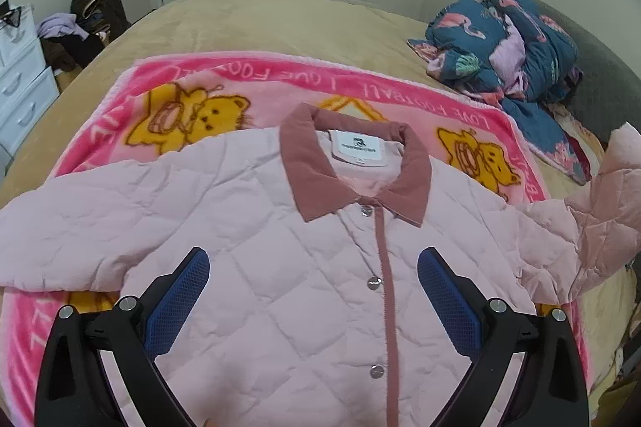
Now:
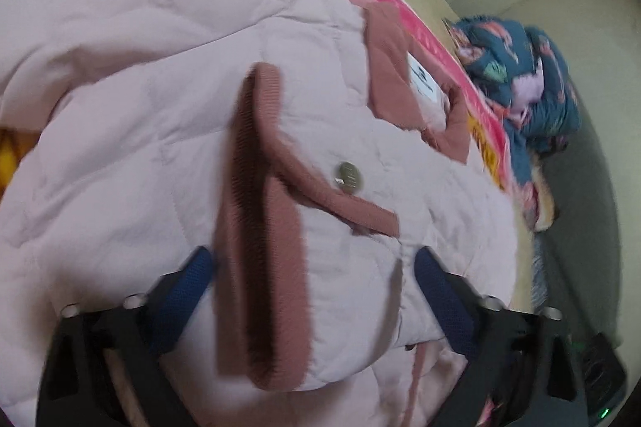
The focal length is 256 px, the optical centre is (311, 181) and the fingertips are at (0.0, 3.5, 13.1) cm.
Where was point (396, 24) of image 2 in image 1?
[306, 126]
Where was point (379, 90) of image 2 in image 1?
[302, 196]
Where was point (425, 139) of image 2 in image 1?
[365, 205]
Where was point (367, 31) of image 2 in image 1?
[282, 152]
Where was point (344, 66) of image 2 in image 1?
[269, 193]
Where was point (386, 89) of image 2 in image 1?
[309, 191]
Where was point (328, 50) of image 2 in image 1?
[253, 190]
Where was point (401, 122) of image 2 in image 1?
[331, 208]
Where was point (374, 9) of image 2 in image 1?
[284, 126]
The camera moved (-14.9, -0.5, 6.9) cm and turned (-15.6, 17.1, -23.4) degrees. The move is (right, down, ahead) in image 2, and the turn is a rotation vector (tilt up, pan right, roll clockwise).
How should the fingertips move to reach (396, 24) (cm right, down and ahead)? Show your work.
Same point in image 1: (306, 126)
Lens distortion: too large to triangulate
Depth by eye: about 24.0 cm
Right of the camera: about 9.6 cm
Down from the camera: about -17.8 cm
Offset = (right, down, depth) - fingertips = (9.6, -17.8, 24.0) - (0.0, 3.5, 13.1) = (9.6, -21.3, 10.9) cm
Would the fingertips close on that exact spot? no
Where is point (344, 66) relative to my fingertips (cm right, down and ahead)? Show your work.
Same point in image 1: (269, 193)
Lens distortion: small
With the camera's turn undone = (269, 193) rotated by (15.6, -17.1, 23.4) degrees = (196, 84)
Disparity in x = 196 - 344 = -148 px
Pixels from centre = 196 - 311 = -115 px
Depth = (focal length * move right - pixels from centre * move ahead) / disparity = (256 * (-14.9) - (-115) * 6.9) / (-148) = (-3814.4 - (-793.5)) / (-148) = -3020.9 / (-148) = 20.4 cm
Right of the camera: about 2.8 cm
Down from the camera: about -9.9 cm
Offset = (right, down, depth) - fingertips = (2.8, -9.9, 20.4) - (0.0, 3.5, 13.1) = (2.8, -13.4, 7.3) cm
Would the fingertips close on that exact spot? no
